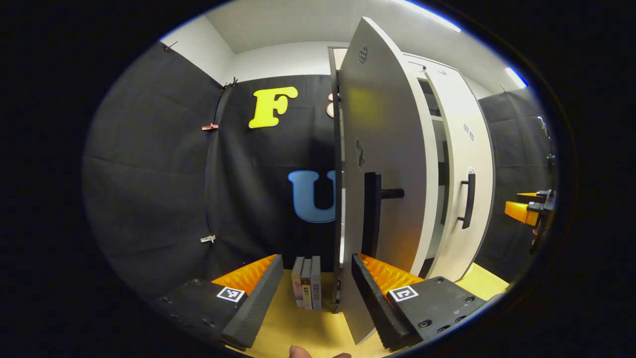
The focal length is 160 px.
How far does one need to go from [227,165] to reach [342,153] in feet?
2.399

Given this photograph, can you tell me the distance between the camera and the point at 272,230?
85.0 cm

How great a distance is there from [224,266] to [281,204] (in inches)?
24.57

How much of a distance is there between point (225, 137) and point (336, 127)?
764mm

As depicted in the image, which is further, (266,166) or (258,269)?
(266,166)

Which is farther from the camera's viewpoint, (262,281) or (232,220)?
(232,220)

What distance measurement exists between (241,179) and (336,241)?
68.5 cm

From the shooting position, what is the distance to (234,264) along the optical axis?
0.792 metres

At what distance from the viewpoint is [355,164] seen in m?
0.289

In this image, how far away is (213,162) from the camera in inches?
30.69

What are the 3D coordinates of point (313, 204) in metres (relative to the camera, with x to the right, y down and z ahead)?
(-0.018, 0.144, 0.857)

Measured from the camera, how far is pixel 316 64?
0.848m

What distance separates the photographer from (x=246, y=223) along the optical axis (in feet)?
2.728

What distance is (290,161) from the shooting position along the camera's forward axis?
847 millimetres

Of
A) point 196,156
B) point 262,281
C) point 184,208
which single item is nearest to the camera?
point 262,281

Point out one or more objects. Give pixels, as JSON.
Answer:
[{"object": "yellow wooden table", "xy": [303, 328]}]

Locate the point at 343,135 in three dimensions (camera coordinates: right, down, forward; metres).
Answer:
(0.062, -0.124, 0.362)

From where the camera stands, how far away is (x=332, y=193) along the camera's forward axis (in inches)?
33.47
